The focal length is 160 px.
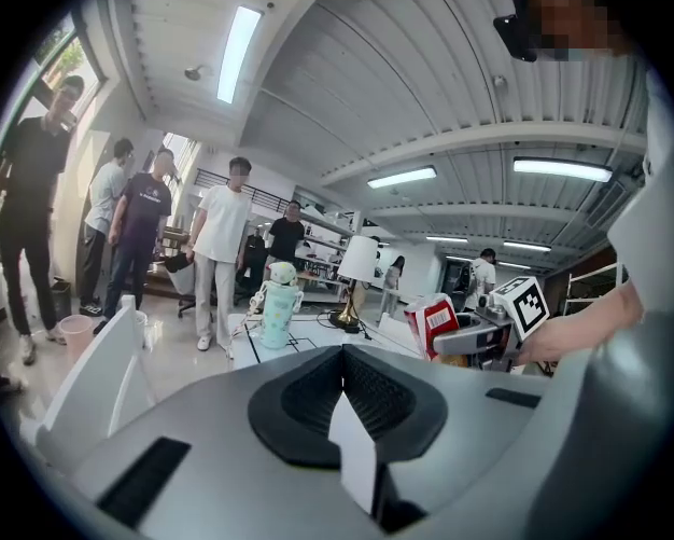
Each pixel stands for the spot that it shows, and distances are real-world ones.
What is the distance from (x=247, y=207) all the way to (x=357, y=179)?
2.697 metres

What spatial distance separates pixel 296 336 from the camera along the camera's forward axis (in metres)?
0.468

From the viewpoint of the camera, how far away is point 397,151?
1923 millimetres

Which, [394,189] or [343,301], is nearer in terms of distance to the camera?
[394,189]

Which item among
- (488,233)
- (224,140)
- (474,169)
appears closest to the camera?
(474,169)

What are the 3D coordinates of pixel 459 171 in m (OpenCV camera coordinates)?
(1.936, -1.552, 1.973)

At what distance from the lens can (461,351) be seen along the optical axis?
0.172 meters

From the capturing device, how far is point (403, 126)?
5.107 ft

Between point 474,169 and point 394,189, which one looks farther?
point 394,189

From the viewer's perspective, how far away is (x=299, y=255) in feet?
10.339

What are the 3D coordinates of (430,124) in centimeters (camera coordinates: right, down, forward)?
(110.3, -173.0, 137.2)

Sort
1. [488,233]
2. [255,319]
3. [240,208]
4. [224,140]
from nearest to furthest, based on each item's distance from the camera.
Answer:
1. [255,319]
2. [240,208]
3. [224,140]
4. [488,233]

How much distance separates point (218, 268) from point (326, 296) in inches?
116.79

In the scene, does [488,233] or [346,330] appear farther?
[488,233]

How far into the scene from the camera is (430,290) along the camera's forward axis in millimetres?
5038

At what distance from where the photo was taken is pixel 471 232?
4.009m

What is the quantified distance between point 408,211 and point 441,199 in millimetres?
936

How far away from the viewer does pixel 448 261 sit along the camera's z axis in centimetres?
532.6

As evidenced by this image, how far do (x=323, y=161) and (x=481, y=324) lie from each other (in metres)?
3.460

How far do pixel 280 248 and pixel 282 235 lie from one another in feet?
0.658

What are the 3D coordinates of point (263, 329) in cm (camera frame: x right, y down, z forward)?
(-18.3, 14.7, 37.4)

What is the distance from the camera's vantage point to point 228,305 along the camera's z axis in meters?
1.251

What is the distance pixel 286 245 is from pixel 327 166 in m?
1.913
